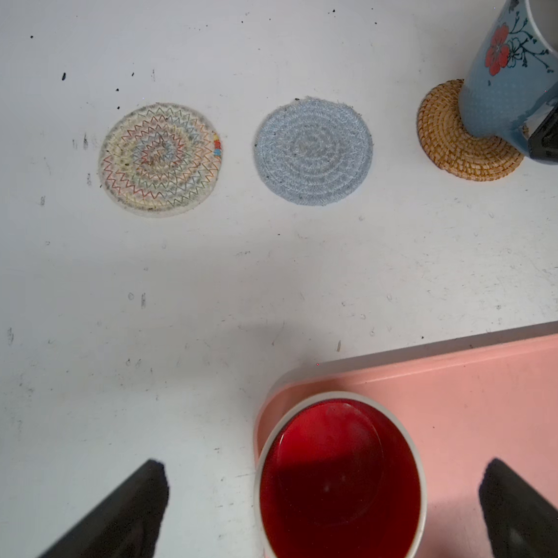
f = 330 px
Q: Could you work out the full three-part move from my fingertips to the grey-blue coaster at (x=314, y=139)? Report lengths in cm. Use signs: + is right and down and forward.
A: (-0.5, -6.5, 26.4)
Q: Relative to the gripper's current aim, how far over and up or down is the light blue cup at (x=507, y=66)? Report lengths in cm. Use signs: + is right and down.
A: (13.2, -11.4)
Q: I need to point straight at the red-lined mug at (x=340, y=496). How much left/right, how much up/down? Report lengths in cm. Use signs: + is right and down.
A: (1.4, 13.2)
Q: To aim at the beige woven coaster at (x=481, y=160), where should the TCP go, across and up or down? Report lengths in cm. Use signs: + is right and down.
A: (14.9, -4.8)
Q: Distance from the jaw tips to the red-lined mug at (x=340, y=496) along the approach axis? Report lengths in cm.
A: 7.8
Q: Is the beige woven coaster at (x=481, y=160) still farther away than 60 centimetres along the line the tool tip is pointing? Answer yes or no.
A: no
